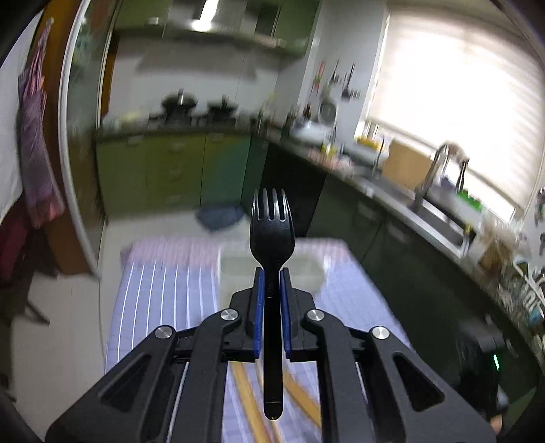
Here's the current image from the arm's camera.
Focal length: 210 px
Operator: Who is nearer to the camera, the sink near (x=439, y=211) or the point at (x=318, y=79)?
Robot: The sink near (x=439, y=211)
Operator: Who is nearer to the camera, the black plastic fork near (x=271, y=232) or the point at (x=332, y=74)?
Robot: The black plastic fork near (x=271, y=232)
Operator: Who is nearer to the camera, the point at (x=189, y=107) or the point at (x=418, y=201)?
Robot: The point at (x=418, y=201)
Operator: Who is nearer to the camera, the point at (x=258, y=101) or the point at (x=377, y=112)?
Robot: The point at (x=377, y=112)
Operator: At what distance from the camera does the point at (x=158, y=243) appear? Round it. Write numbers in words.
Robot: Forty-six centimetres
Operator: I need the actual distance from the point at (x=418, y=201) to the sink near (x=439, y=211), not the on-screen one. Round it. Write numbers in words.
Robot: Eighteen centimetres
